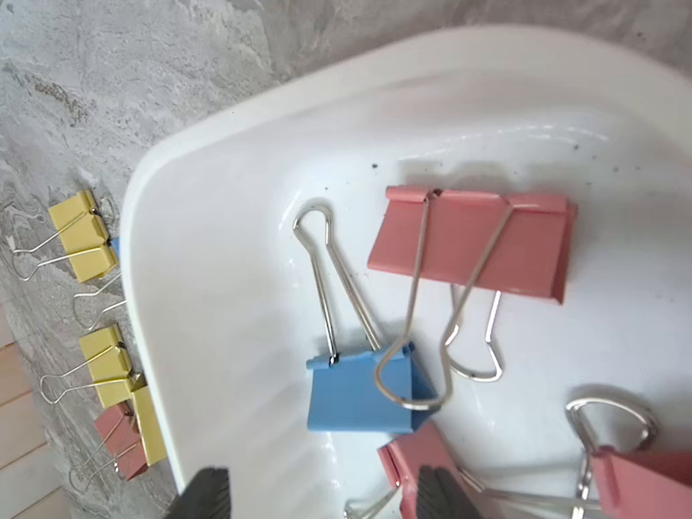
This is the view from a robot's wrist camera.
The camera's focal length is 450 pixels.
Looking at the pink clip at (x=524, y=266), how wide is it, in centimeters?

~2.4 cm.

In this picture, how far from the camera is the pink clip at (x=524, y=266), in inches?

~4.3 in.

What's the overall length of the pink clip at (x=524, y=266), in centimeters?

~5.1 cm.

